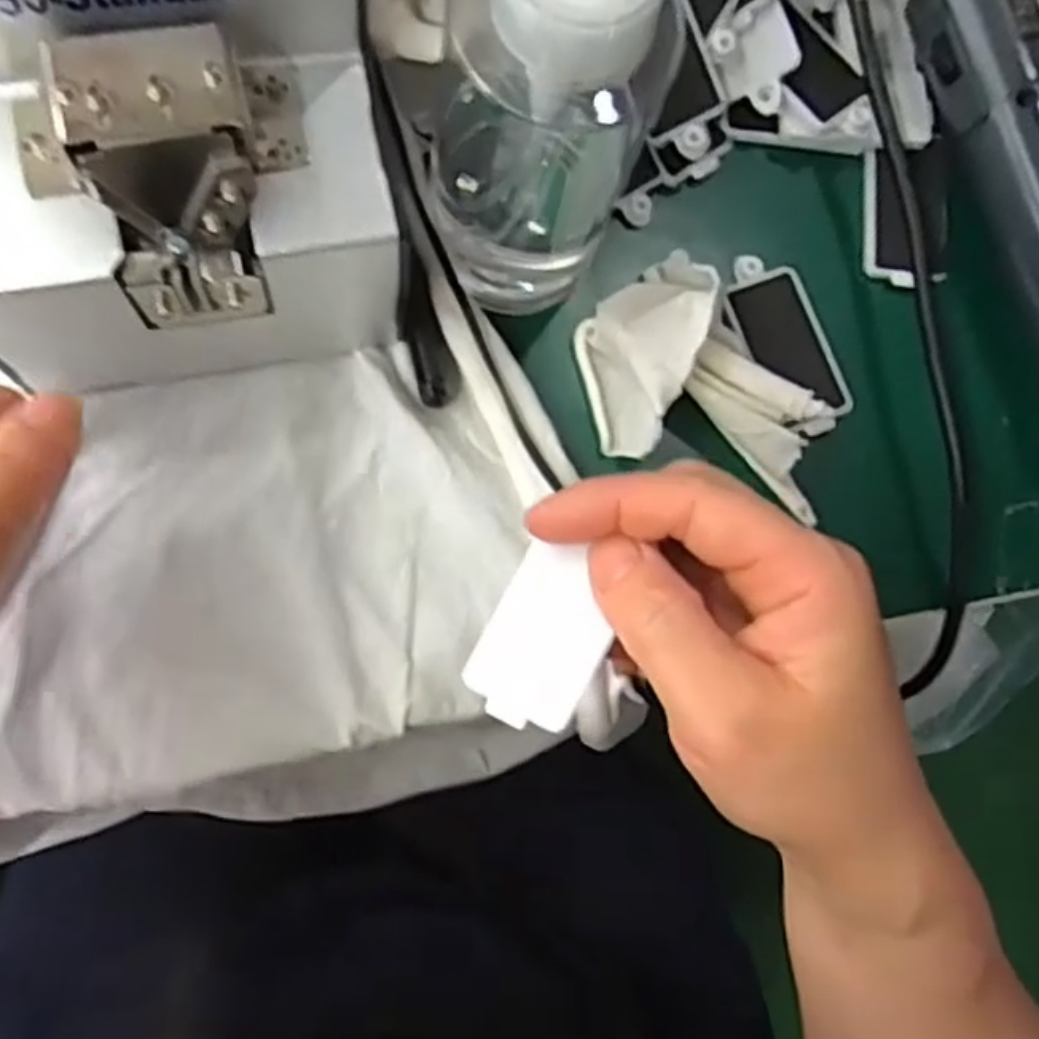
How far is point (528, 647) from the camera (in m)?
0.249
